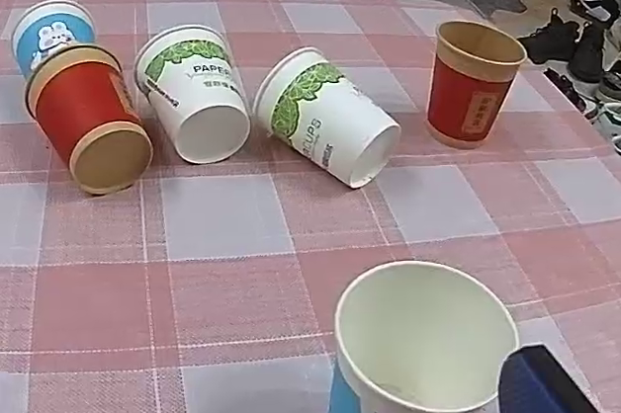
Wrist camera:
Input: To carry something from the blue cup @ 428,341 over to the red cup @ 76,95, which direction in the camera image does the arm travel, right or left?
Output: left
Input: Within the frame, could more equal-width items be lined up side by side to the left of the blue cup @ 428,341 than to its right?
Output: yes
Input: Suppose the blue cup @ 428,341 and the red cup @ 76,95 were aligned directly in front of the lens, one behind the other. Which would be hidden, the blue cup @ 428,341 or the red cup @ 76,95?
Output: the red cup
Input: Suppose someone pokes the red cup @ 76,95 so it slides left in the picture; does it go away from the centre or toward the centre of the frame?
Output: away from the centre
